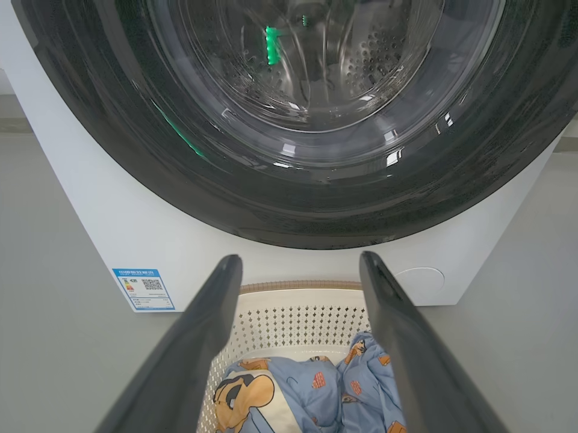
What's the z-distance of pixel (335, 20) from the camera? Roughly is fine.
Somewhere near 11 in.
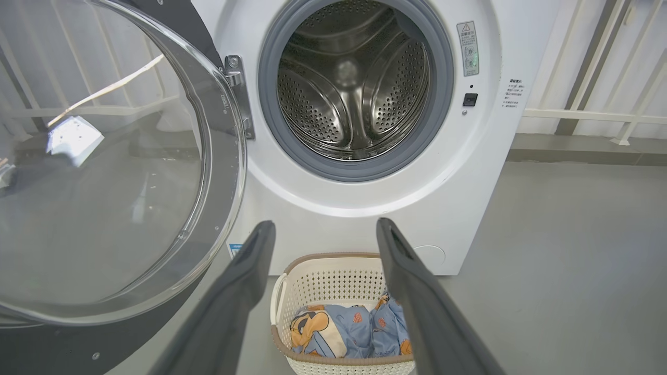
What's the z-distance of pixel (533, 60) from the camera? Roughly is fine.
Somewhere near 15 in.
